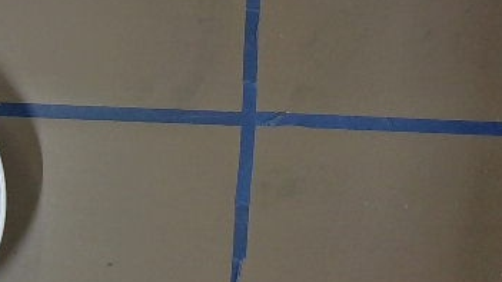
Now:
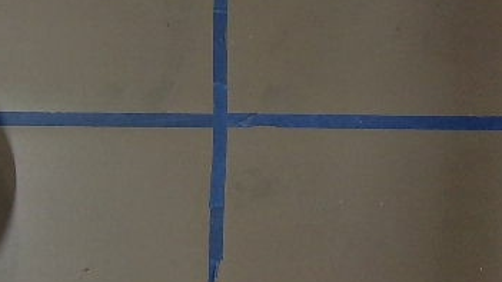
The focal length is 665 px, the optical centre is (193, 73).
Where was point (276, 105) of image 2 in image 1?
[305, 105]
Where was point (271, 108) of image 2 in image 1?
[299, 107]
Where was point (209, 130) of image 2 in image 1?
[237, 129]
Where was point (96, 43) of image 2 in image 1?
[128, 38]
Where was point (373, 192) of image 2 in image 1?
[399, 195]
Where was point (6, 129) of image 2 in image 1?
[35, 121]
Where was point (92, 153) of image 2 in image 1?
[120, 148]
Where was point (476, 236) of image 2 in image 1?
[500, 242]
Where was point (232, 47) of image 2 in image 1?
[263, 46]
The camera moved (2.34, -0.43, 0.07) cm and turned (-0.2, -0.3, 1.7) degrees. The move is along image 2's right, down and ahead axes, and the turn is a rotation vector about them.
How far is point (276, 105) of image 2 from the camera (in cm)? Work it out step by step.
In image 1: (305, 105)
Lens distortion: small
Corrected for the turn = (305, 105) rotated by (0.2, 0.3, -1.7) degrees = (309, 99)
Disparity in x = 309 − 276 = 33 px
Pixels from centre = 309 − 193 = 116 px
Depth = (focal length × move right − pixels from centre × move ahead) ÷ disparity = (665 × 2.34 − 116 × 0.07) ÷ 33 = (1556.1 − 8.12) ÷ 33 = 1547.98 ÷ 33 = 46.9 cm
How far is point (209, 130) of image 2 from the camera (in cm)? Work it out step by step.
In image 1: (237, 129)
Lens distortion: small
Corrected for the turn = (237, 129) rotated by (0.2, 0.3, -1.7) degrees = (242, 125)
Disparity in x = 242 − 209 = 33 px
Pixels from centre = 242 − 193 = 49 px
Depth = (focal length × move right − pixels from centre × move ahead) ÷ disparity = (665 × 2.34 − 49 × 0.07) ÷ 33 = (1556.1 − 3.43) ÷ 33 = 1552.67 ÷ 33 = 47.1 cm
